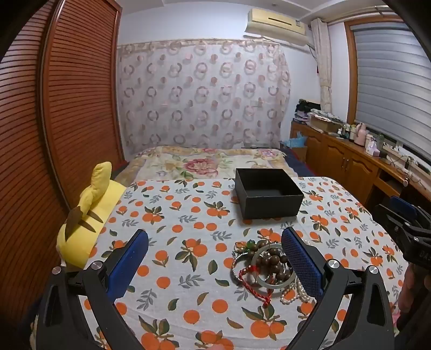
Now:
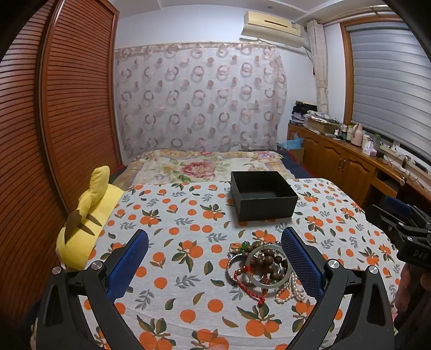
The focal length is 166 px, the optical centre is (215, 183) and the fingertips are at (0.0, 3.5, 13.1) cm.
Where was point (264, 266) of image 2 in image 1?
[270, 266]
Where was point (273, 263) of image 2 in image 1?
[279, 263]
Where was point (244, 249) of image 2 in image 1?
[250, 248]
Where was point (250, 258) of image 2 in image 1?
[256, 257]
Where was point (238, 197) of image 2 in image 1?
[243, 194]
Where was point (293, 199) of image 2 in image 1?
[298, 198]
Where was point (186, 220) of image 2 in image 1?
[190, 218]
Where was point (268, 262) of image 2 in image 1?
[274, 262]
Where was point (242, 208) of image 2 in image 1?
[247, 206]
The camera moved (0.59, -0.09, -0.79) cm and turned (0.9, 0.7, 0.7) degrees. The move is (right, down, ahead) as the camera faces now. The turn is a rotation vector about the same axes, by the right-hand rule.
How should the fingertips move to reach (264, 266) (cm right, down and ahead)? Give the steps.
Same point in image 1: (270, 266)
Lens distortion: too large to triangulate
Depth ≈ 21.9 cm
Right of the camera ≈ 7.5 cm
Down from the camera ≈ 12.5 cm
Offset = (right, down, depth) - fingertips = (7.5, 12.5, 21.9) - (0.0, 3.5, 13.1) = (7.5, 9.0, 8.8) cm
Between the fingers? no
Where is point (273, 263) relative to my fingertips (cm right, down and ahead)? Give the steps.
Same point in image 1: (279, 263)
Lens distortion: too large to triangulate
Depth ≈ 22.3 cm
Right of the camera ≈ 9.0 cm
Down from the camera ≈ 12.4 cm
Offset = (right, down, depth) - fingertips = (9.0, 12.4, 22.3) - (0.0, 3.5, 13.1) = (9.0, 8.9, 9.2) cm
Between the fingers? no
